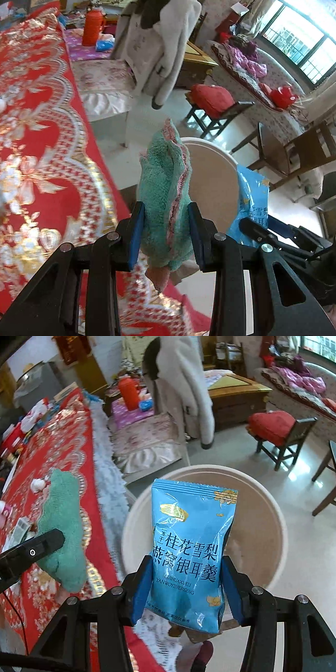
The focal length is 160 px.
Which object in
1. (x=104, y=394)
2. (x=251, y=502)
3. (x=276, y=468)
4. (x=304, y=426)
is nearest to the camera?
(x=251, y=502)

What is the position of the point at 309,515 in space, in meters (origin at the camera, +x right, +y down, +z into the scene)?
(0.982, 0.056, 0.791)

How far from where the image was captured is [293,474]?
983 mm

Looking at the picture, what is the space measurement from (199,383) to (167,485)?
0.549m

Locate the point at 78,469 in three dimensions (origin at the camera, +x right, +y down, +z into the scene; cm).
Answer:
(-21.1, -8.4, 32.6)

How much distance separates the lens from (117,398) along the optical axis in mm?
1875

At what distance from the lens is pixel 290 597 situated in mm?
594

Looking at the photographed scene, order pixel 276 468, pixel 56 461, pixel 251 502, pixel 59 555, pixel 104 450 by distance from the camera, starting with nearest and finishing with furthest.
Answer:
pixel 59 555
pixel 251 502
pixel 56 461
pixel 104 450
pixel 276 468

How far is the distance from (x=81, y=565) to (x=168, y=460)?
27.44 inches

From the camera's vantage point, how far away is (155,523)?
12.4 centimetres

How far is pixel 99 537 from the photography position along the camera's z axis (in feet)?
0.785

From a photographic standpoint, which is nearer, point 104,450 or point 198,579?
point 198,579

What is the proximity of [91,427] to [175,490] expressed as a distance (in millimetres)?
531

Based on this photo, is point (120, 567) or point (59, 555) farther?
point (120, 567)

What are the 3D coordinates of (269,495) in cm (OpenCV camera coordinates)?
(16.6, -1.7, 22.6)

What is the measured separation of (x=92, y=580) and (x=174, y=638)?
7.65 inches

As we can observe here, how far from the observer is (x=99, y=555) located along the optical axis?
0.216 m

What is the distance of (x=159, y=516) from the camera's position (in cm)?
12.5

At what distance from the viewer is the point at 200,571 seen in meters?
0.100

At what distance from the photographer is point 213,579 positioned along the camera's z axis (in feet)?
0.315

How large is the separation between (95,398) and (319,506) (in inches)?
63.94

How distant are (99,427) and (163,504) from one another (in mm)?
652

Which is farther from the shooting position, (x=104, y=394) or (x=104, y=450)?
(x=104, y=394)
